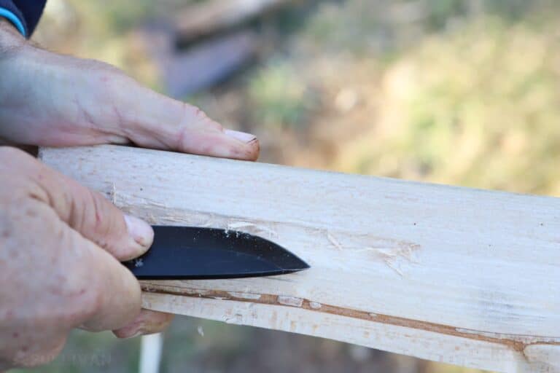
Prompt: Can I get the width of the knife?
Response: 0.021 m.

